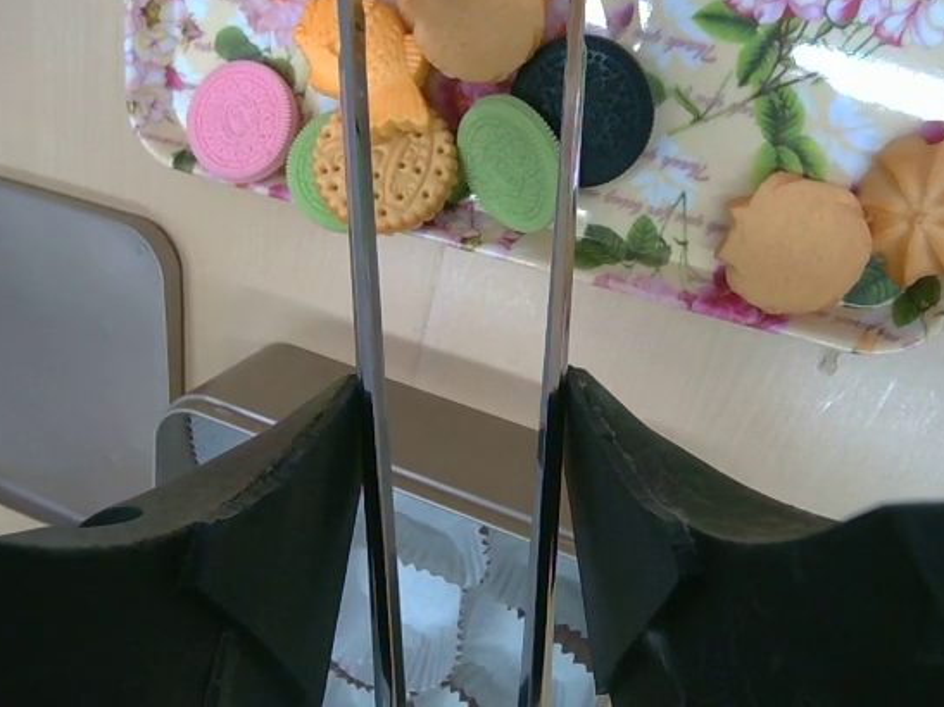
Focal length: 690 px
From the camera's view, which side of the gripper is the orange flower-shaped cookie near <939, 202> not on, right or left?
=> left
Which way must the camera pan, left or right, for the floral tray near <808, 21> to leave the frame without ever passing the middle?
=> left
